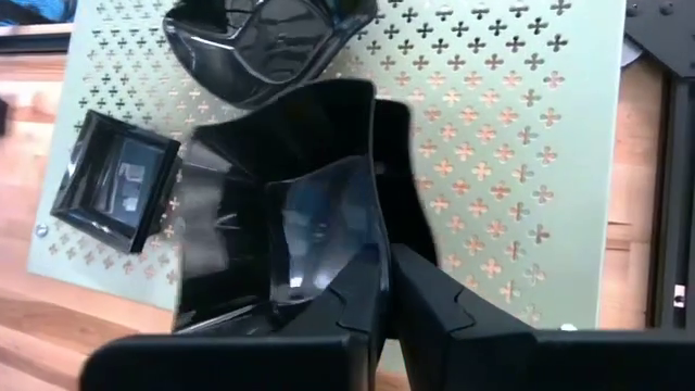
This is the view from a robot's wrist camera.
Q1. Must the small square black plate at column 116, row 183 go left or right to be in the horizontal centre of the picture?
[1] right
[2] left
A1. 1

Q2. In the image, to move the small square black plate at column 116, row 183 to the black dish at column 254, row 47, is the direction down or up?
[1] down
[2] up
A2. 2

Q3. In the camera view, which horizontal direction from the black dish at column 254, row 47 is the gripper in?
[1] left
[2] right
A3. 2

